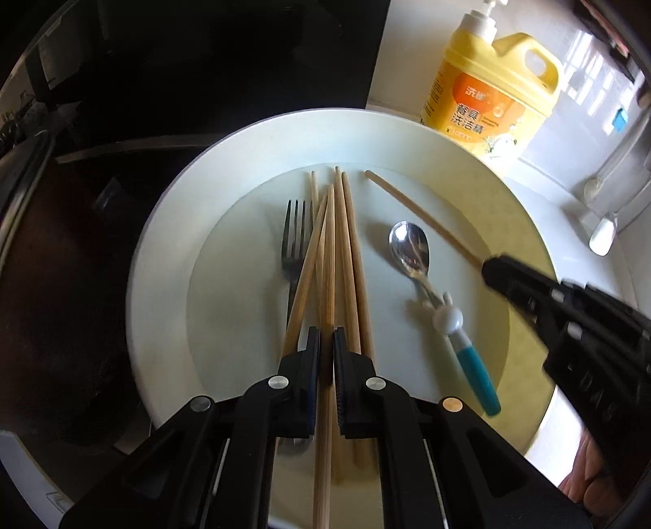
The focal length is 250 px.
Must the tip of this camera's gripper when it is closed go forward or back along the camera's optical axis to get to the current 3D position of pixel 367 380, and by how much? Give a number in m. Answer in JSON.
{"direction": "back", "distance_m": 0.049}

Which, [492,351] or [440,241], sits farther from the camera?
[440,241]

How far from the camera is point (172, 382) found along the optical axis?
105 mm

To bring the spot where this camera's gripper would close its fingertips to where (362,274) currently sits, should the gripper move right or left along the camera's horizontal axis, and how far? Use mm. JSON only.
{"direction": "right", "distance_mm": 26}

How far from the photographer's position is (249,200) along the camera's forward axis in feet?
0.638

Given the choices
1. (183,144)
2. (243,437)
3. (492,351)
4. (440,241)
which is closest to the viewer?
(243,437)

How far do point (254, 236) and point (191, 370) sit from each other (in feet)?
0.346

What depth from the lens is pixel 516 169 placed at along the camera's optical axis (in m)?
0.290

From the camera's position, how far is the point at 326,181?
20.8 centimetres

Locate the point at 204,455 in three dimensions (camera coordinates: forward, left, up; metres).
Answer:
(0.050, 0.034, -0.052)

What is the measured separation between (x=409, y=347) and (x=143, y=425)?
0.211 m

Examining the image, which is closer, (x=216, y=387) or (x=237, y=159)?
(x=216, y=387)

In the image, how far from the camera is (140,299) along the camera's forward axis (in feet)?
0.338

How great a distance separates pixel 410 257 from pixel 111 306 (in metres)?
0.212

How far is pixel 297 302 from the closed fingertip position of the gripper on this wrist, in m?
0.028

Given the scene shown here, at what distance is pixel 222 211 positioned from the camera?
18.4 cm

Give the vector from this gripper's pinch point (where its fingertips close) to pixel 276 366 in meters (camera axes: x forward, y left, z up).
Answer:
(0.014, 0.030, -0.023)

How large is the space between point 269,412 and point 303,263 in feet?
0.378

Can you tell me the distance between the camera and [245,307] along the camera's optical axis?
158 mm

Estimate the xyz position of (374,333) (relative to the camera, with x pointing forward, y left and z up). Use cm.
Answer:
(16.0, -3.3, -4.0)

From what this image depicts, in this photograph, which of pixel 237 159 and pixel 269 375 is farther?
pixel 237 159

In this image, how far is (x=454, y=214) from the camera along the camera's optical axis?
213mm

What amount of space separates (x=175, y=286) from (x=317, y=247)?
10.1 cm

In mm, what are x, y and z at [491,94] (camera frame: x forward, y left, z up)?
(151, -157, 169)

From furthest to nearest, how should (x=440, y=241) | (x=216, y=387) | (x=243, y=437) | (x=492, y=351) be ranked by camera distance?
(x=440, y=241) > (x=492, y=351) > (x=216, y=387) > (x=243, y=437)

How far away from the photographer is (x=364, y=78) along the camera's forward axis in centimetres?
18.2

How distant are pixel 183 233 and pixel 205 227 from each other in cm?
2.5
